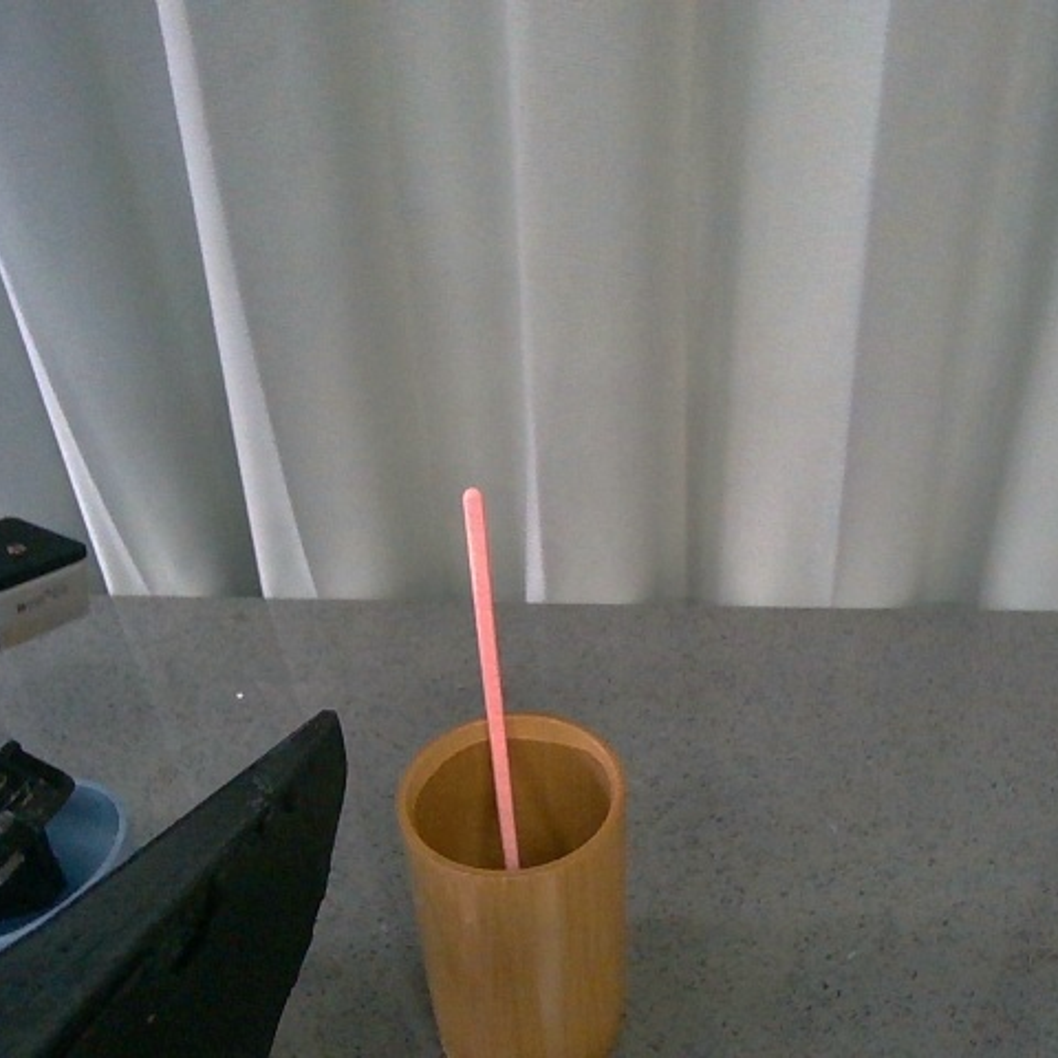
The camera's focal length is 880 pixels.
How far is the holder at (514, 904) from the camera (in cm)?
30.9
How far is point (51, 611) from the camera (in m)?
0.296
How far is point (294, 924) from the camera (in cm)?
8.7
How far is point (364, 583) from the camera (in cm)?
65.7
